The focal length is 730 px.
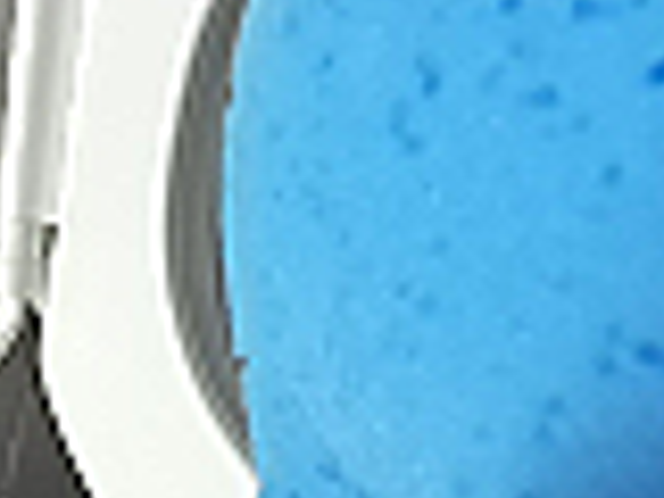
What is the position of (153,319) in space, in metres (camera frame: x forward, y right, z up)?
(0.305, -0.072, -0.029)

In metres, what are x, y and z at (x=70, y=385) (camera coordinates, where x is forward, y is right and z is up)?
(0.342, -0.117, -0.062)

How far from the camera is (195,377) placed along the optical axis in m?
0.292

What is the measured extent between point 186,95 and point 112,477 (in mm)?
164

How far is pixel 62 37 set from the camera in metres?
0.315

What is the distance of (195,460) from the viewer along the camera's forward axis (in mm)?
287

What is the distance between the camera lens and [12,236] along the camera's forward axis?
344 millimetres

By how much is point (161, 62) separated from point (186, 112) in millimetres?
21

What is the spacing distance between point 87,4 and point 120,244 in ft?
0.326

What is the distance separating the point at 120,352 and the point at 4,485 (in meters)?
0.647

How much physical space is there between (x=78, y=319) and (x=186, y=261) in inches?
2.63

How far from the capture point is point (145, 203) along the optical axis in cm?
30.4

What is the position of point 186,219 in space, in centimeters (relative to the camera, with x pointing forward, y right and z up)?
(30.5, -5.8, 1.2)

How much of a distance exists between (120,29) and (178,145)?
53 mm

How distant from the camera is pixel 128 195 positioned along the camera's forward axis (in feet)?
1.017

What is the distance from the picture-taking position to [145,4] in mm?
291

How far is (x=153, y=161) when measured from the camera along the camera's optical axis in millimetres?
299

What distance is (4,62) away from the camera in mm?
329
